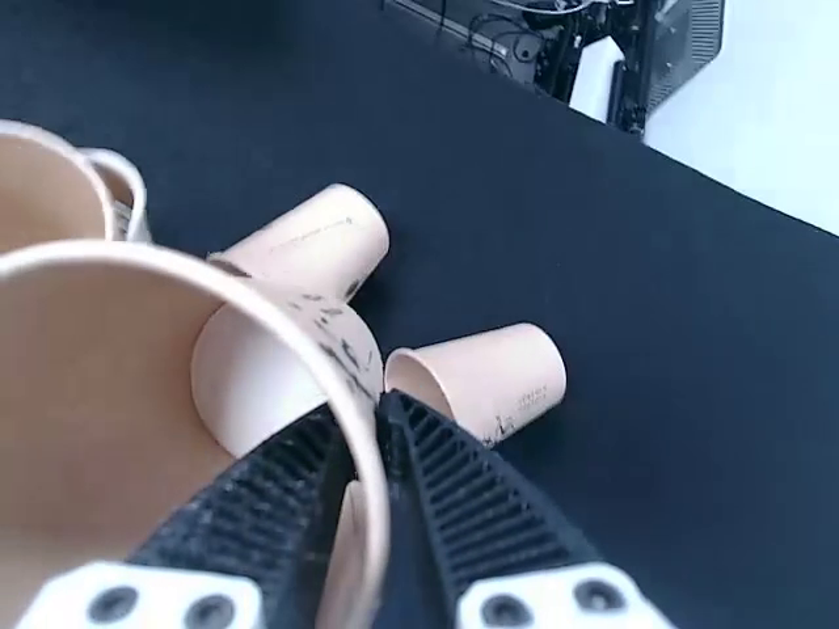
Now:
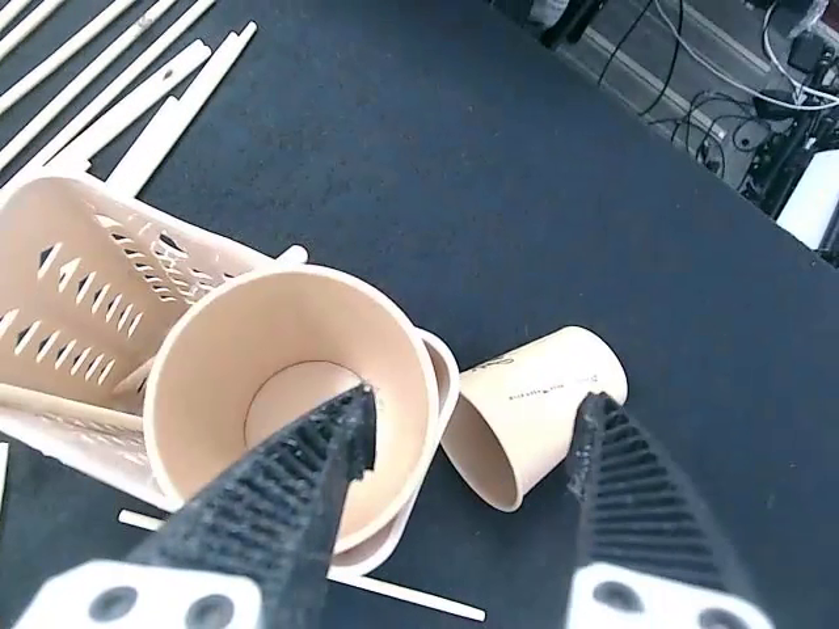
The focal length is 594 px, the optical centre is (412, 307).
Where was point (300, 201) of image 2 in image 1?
hidden
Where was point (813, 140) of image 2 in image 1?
[580, 38]
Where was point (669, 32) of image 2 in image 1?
out of view
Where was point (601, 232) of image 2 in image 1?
[346, 109]
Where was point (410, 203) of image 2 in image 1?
[151, 119]
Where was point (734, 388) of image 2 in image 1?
[496, 215]
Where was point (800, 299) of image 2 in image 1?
[534, 130]
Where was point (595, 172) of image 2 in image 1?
[327, 57]
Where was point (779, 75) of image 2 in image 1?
out of view
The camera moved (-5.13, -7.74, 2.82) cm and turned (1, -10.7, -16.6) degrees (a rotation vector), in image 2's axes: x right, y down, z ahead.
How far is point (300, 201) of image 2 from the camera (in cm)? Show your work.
In image 1: hidden, so can't triangulate
Depth by eye: about 35.4 cm
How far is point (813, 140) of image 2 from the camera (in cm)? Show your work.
In image 1: (580, 38)
Lens distortion: small
With the camera's turn undone = (580, 38) rotated by (-1, 10.7, 16.6) degrees = (782, 108)
Parallax in y = 108 - 140 = -32 px
Pixels from centre = 108 - 307 = -199 px
Depth = (focal length * move down - pixels from centre * move ahead) / parallax = (594 * (-7.74) - (-199) * 2.82) / (-32) = (-4597.56 - (-561.18)) / (-32) = -4036.38 / (-32) = 126.1 cm
